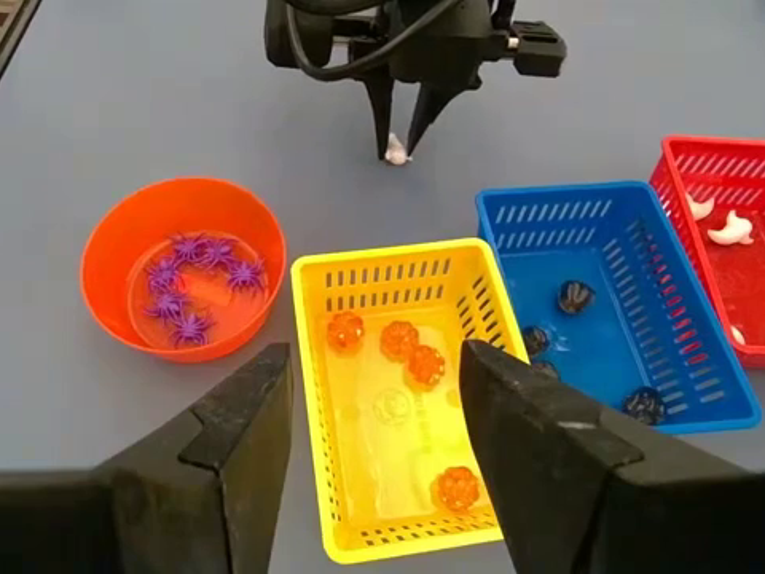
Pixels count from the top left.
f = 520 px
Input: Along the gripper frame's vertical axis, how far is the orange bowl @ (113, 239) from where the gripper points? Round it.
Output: 0.03m down
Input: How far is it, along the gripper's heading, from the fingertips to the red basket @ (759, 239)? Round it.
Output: 0.26m
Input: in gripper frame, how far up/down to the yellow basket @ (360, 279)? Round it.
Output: 0.05m down
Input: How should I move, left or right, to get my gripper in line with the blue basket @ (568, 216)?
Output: right
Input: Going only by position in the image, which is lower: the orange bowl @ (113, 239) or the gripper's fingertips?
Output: the gripper's fingertips
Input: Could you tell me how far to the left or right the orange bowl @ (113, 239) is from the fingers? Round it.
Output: 0.14m left
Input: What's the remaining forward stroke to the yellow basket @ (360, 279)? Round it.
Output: 0.19m
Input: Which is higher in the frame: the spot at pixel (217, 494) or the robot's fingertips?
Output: the robot's fingertips
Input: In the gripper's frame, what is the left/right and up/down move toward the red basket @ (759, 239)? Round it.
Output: 0.30m right, 0.04m down
